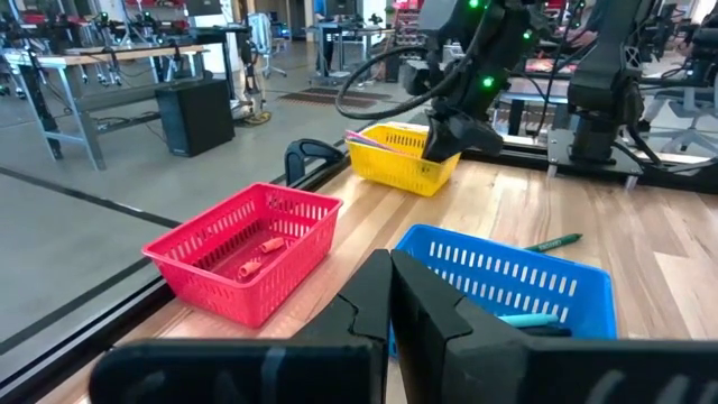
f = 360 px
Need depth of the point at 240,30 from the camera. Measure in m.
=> roughly 3.55 metres
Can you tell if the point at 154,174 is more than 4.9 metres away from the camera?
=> no
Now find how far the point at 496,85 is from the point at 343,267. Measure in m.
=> roughly 0.26 metres
